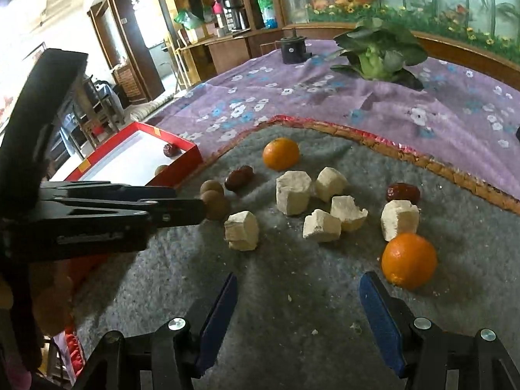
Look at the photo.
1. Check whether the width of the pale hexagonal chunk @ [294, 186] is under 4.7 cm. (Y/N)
Y
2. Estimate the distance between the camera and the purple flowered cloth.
Around 25.7 cm
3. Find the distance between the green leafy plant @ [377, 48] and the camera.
Around 29.1 cm
